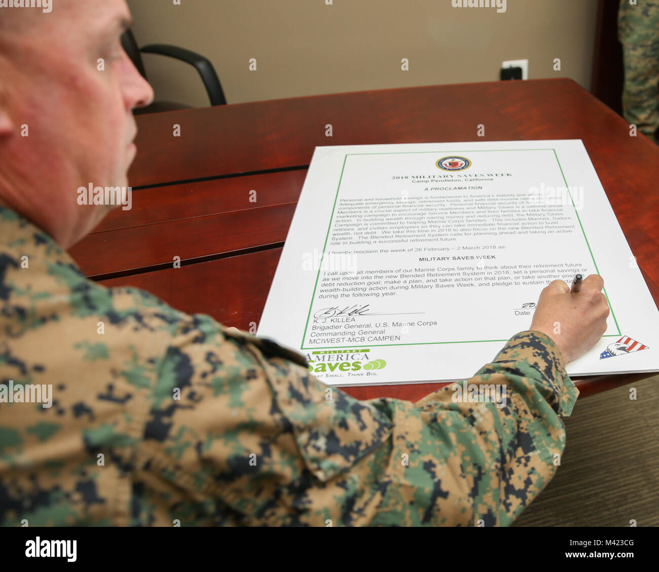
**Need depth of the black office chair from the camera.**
~2.91m

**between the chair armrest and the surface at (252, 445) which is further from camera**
The chair armrest

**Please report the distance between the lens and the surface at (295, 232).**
~1.76m

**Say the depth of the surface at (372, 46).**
~3.64m

